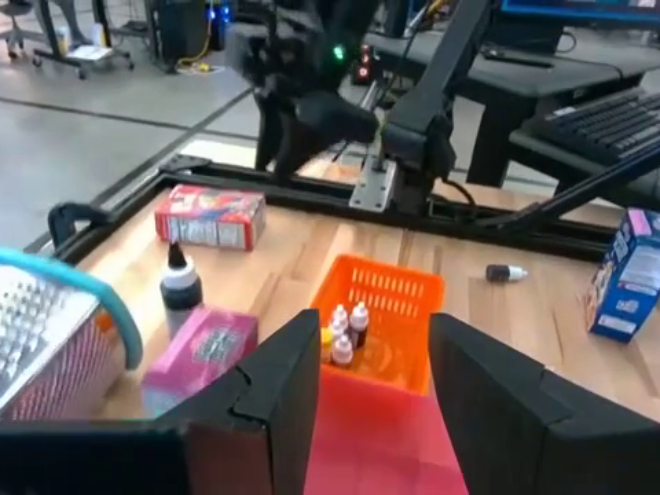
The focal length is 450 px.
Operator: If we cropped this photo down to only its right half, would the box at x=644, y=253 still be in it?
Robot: yes
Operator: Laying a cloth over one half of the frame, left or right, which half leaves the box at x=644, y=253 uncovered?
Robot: left
